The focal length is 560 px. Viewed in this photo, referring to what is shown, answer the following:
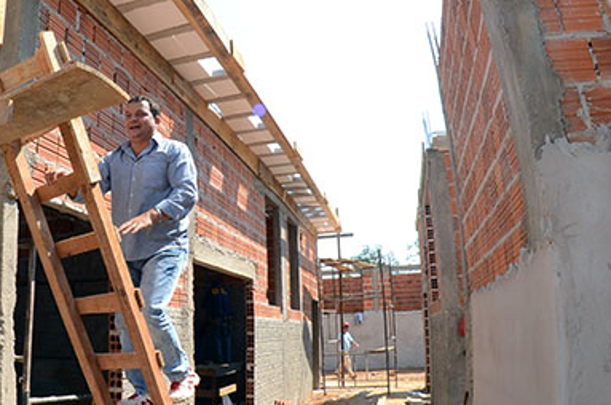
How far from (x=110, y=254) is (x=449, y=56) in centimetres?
400

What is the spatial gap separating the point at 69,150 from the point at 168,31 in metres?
3.02

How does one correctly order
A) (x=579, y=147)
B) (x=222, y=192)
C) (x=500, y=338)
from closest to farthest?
(x=579, y=147), (x=500, y=338), (x=222, y=192)

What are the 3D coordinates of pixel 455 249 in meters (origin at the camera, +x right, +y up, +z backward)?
(2.40, -0.89, -10.89)

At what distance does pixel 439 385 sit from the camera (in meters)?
10.3

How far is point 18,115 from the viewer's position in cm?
238

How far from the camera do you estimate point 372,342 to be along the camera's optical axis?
81.2 feet

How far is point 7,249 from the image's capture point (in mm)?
3601

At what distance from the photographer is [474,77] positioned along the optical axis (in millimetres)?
4639

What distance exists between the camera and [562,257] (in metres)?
2.89

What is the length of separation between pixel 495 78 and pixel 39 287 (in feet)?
20.1

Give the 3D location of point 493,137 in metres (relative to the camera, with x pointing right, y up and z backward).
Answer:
(1.10, 0.38, -4.11)

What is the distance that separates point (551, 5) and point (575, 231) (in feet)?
4.04

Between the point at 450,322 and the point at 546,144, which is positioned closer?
the point at 546,144

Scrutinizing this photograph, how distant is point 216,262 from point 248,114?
229 centimetres

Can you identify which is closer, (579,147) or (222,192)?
(579,147)

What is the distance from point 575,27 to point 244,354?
23.9 ft

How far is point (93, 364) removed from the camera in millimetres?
3382

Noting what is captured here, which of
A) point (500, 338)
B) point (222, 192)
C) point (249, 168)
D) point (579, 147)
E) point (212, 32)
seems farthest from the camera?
point (249, 168)

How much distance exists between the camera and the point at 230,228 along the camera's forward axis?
7962 mm

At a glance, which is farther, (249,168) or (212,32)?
(249,168)

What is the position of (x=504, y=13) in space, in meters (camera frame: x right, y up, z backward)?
(0.93, 0.95, -3.40)

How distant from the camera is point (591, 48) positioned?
332 cm
